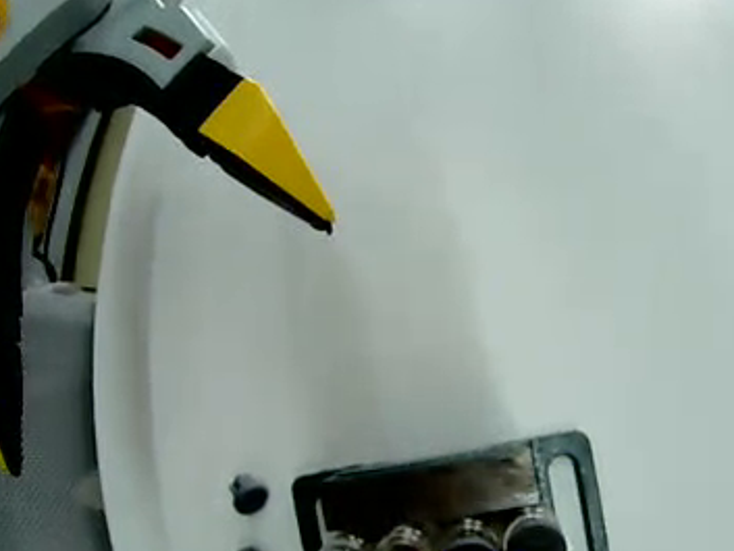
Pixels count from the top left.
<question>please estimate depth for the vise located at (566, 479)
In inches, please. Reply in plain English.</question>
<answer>From the lens, the vise located at (566, 479) is about 6.3 in away.</answer>
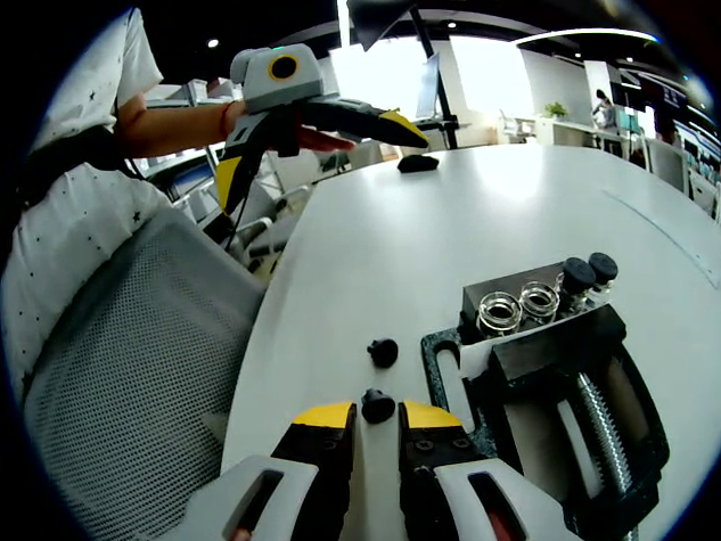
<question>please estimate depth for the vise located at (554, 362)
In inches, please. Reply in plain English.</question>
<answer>From the lens, the vise located at (554, 362) is about 2.8 in away.</answer>
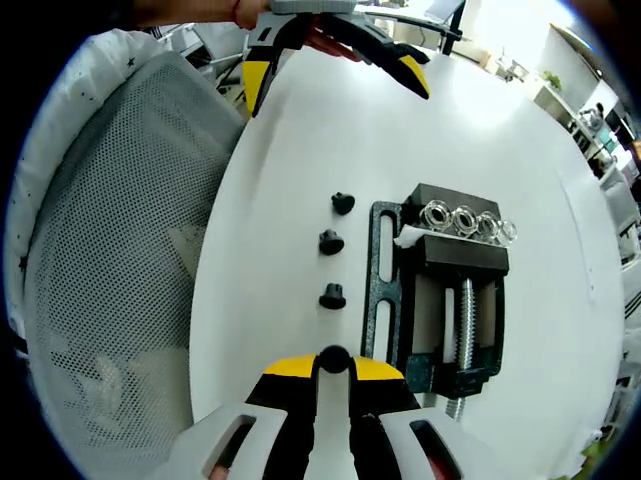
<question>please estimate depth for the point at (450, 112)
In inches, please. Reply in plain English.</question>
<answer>From the lens, the point at (450, 112) is about 9.2 in away.</answer>
